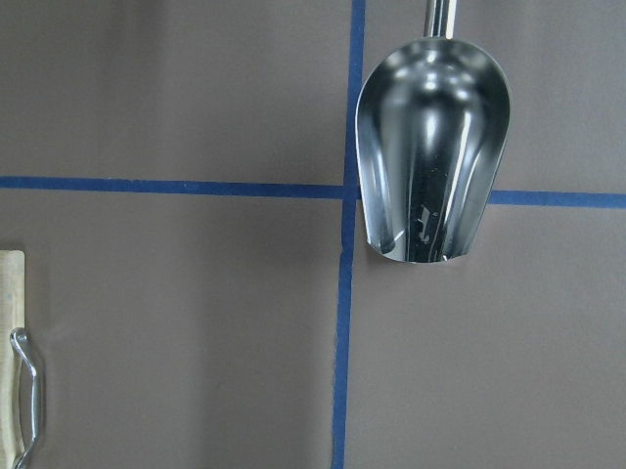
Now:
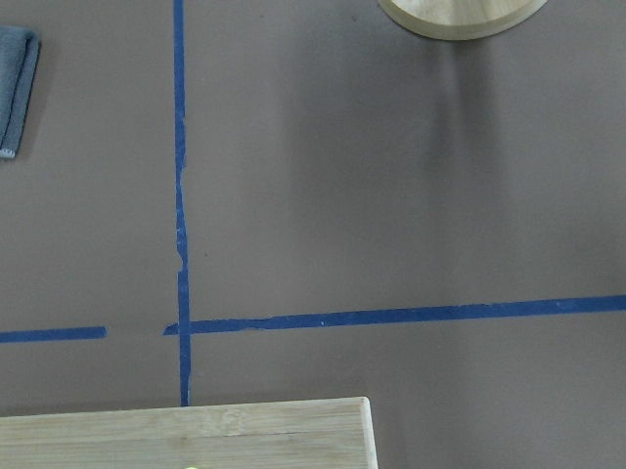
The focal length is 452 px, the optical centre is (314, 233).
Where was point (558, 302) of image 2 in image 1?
[185, 184]
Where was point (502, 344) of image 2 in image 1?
[136, 215]
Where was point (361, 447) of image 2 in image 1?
[0, 289]
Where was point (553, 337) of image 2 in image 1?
[177, 213]
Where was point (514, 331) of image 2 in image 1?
[148, 205]
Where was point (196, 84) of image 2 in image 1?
out of view
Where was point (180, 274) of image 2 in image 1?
out of view
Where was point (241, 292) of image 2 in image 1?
out of view
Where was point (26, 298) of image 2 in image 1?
out of view
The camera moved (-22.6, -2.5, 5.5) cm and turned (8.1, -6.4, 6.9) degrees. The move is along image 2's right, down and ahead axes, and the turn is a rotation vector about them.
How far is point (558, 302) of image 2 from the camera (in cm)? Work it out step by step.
Same point in image 1: (185, 184)
Lens distortion: small
With the camera's turn undone = (185, 184) rotated by (-8.1, 6.4, -6.9) degrees = (237, 261)
Parallax in x = 237 - 558 = -321 px
Pixels from centre = 237 - 314 = -77 px
Depth = (focal length * move right - pixels from centre * move ahead) / parallax = (452 * (-22.6) - (-77) * 5.5) / (-321) = (-10215.2 - (-423.5)) / (-321) = -9791.7 / (-321) = 30.5 cm
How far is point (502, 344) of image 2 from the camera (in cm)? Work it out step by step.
Same point in image 1: (136, 215)
Lens distortion: small
With the camera's turn undone = (136, 215) rotated by (-8.1, 6.4, -6.9) degrees = (194, 296)
Parallax in x = 194 - 502 = -308 px
Pixels from centre = 194 - 314 = -120 px
Depth = (focal length * move right - pixels from centre * move ahead) / parallax = (452 * (-22.6) - (-120) * 5.5) / (-308) = (-10215.2 - (-660)) / (-308) = -9555.2 / (-308) = 31.0 cm
